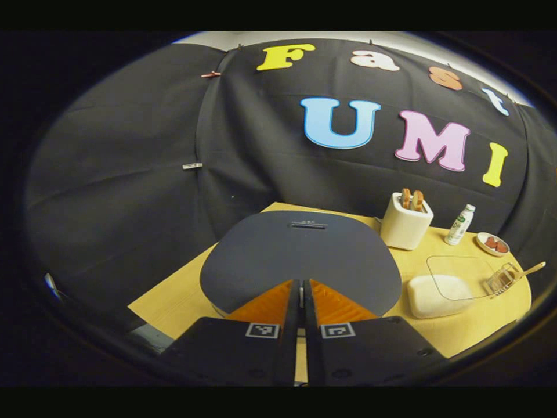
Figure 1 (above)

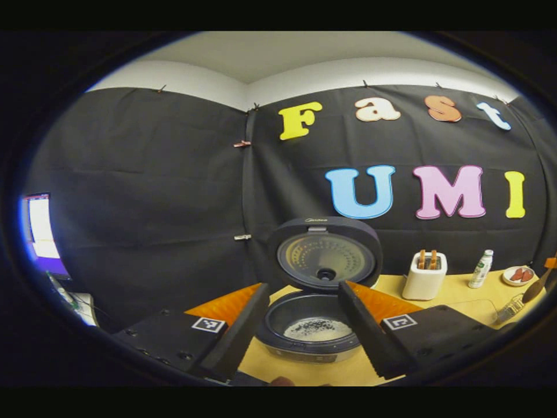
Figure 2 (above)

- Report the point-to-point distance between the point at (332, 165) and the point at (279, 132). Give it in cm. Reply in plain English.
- Roughly 42.0 cm in a straight line.
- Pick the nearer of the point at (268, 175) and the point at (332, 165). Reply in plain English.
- It's the point at (332, 165).
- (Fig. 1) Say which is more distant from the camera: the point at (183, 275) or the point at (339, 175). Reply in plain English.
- It's the point at (339, 175).
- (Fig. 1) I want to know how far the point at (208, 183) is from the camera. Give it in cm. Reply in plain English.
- Roughly 100.1 cm from the viewpoint.
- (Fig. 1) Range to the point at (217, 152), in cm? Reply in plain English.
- Around 91.0 cm.
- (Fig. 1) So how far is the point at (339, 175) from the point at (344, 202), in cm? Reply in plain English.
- About 15.8 cm.
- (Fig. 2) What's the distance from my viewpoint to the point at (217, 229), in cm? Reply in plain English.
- About 103.4 cm from the camera.
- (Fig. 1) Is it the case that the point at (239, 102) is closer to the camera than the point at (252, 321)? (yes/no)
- no
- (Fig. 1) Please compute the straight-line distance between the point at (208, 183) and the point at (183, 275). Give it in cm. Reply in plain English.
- About 67.4 cm.
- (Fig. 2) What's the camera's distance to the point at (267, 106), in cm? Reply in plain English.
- 108.5 cm from the camera.
